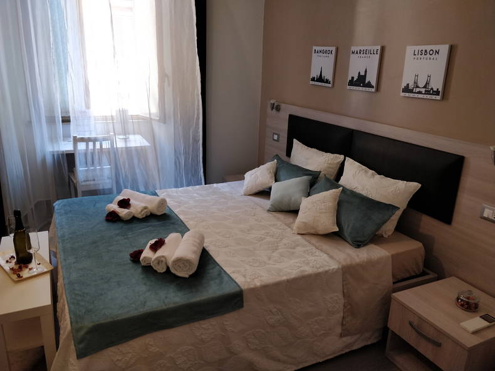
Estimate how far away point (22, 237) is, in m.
1.941
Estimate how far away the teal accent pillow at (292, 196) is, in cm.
252.2
